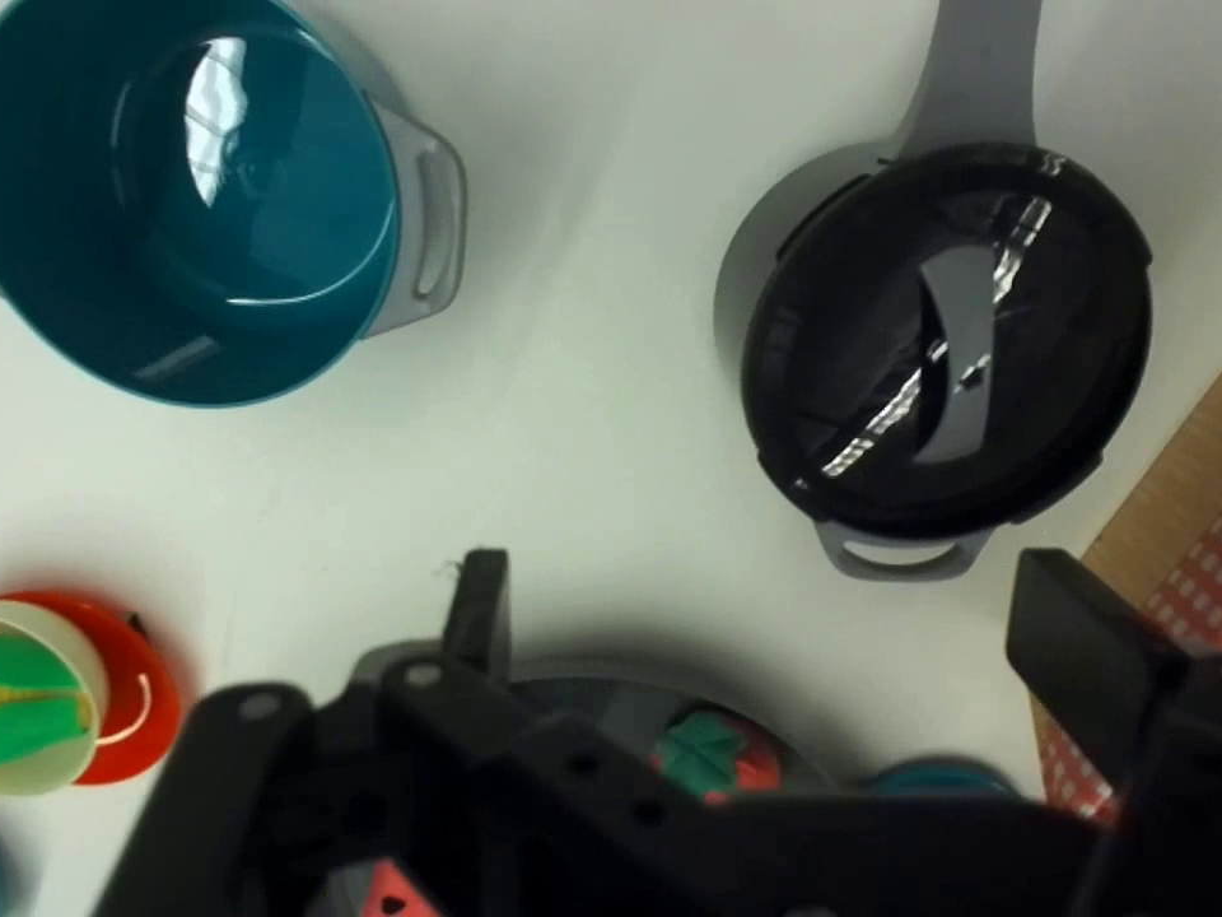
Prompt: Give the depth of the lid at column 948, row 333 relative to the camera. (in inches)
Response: 9.5 inches.

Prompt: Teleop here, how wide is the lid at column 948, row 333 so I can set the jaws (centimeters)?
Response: 11.1 centimeters.

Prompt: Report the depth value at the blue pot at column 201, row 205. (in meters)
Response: 0.315 meters.

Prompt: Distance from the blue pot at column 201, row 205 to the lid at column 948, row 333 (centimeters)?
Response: 24.1 centimeters.

